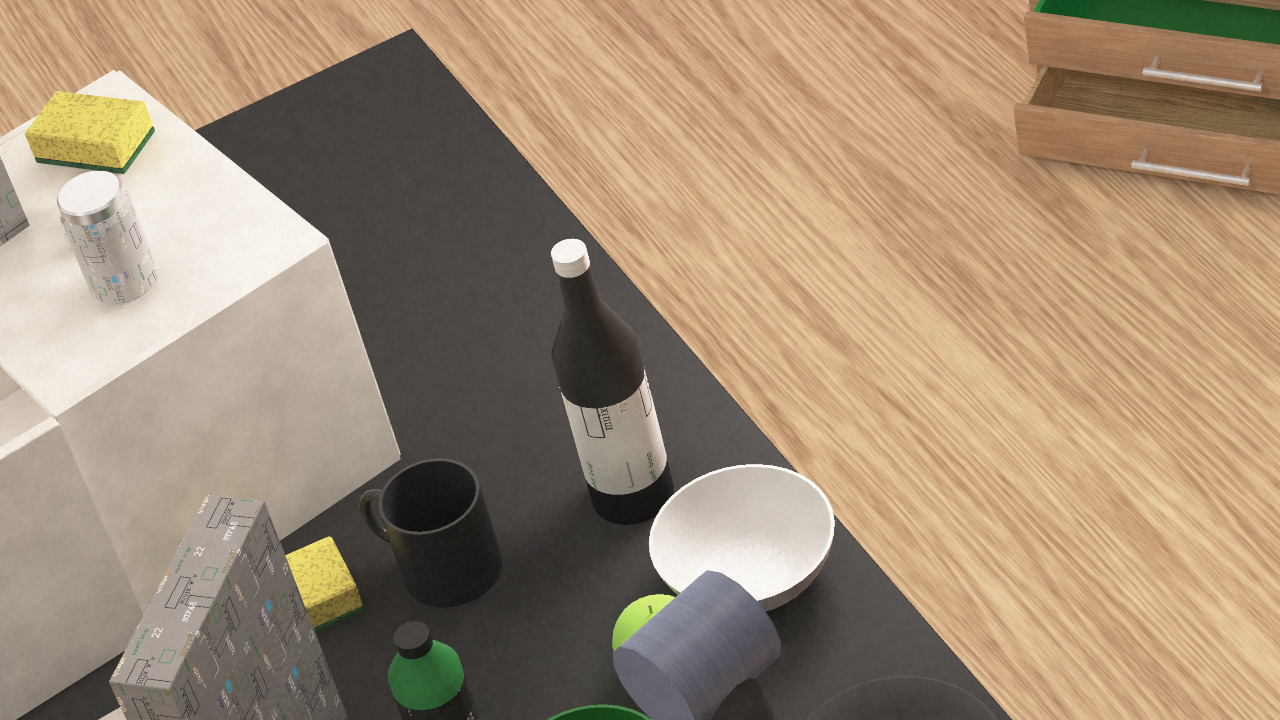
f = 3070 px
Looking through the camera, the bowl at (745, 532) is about 2.72 meters away.
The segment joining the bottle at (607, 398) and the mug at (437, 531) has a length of 0.19 meters.
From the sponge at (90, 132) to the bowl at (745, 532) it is 0.70 meters.
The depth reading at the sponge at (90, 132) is 2.81 meters.
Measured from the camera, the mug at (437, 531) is 2.67 meters away.
